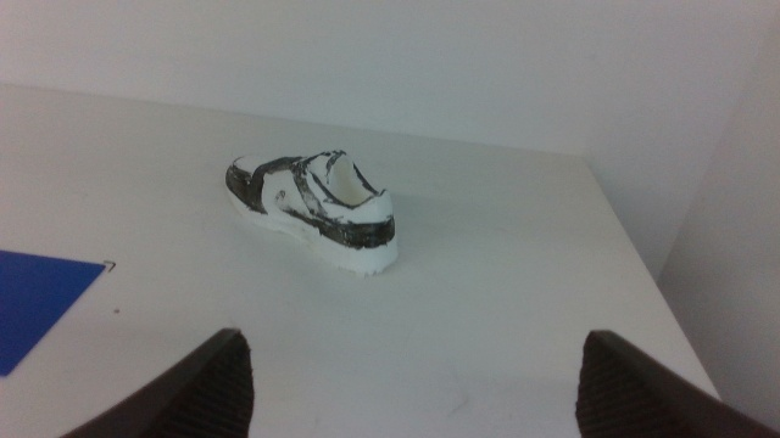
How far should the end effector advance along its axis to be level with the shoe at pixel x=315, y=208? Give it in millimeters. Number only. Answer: 263
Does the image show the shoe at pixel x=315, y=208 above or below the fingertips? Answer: above
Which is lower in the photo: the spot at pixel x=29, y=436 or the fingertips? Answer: the spot at pixel x=29, y=436
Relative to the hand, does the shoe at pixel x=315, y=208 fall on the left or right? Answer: left
